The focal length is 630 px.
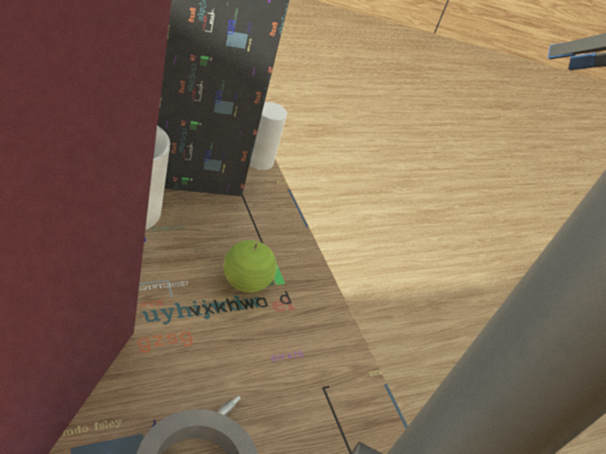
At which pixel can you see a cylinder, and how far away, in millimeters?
[268,136], 873 millimeters

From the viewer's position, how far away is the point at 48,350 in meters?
0.46

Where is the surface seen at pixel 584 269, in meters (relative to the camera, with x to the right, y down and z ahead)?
(0.101, 0.015, 0.226)

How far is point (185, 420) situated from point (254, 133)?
365mm

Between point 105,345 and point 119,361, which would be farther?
point 119,361

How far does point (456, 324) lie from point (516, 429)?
5.617 feet

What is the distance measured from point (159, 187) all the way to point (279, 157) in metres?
1.61

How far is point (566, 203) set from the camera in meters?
2.59

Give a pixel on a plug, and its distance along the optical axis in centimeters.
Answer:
[229, 405], 61.6 centimeters

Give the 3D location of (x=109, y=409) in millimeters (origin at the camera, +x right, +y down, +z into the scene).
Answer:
(-182, 172, 594)

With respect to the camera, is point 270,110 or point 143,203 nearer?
point 143,203

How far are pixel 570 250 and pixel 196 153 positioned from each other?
0.62 m

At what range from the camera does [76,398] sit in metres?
0.56

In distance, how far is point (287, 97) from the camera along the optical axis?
265.3 cm

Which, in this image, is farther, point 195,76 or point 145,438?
point 195,76

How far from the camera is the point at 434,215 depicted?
2.32m

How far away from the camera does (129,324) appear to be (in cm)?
63.2

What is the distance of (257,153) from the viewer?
2.935ft

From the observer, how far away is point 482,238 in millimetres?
2285
